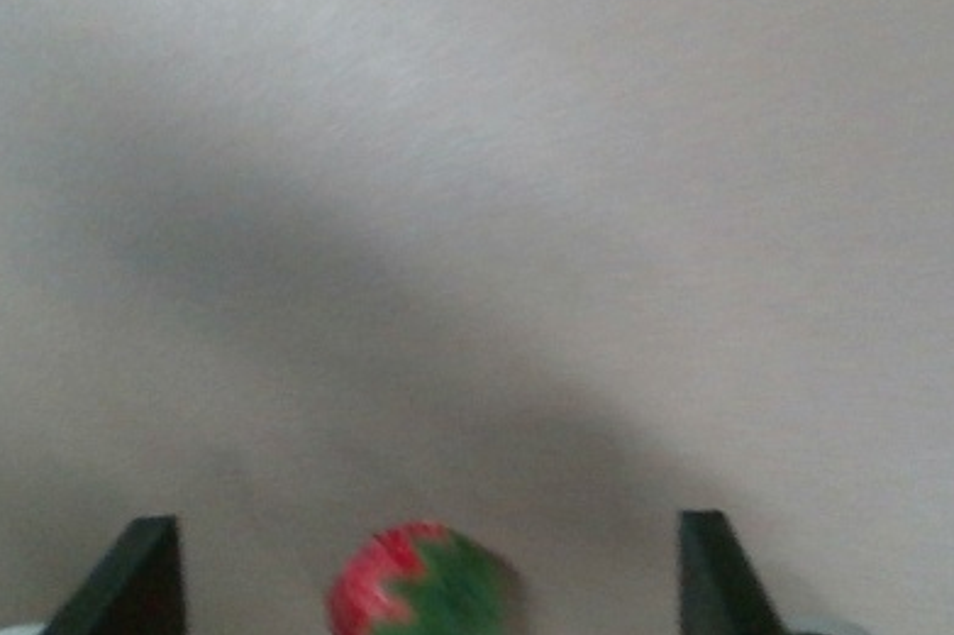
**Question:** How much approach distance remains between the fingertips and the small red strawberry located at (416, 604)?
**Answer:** 0.3 in or so.

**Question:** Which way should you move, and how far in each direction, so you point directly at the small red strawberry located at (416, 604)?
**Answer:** The move is 0.1 in to the left and 0.6 in down.

